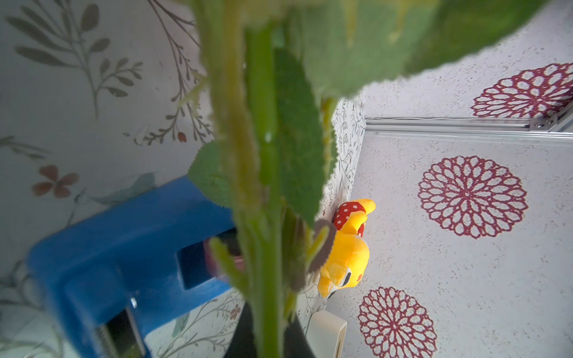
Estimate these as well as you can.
Where along the depth axis is point 377,271, counting from the camera?
=> About 55.1 centimeters.
Give the depth of point 362,223 relative to the camera.
=> About 39.5 centimeters.
What's the range from the camera to point 85,209?
=> About 8.2 centimeters.
Is point 138,83 in front of point 480,212, as seen from the camera? Write 1 for yes and 0 for no.
=> 1
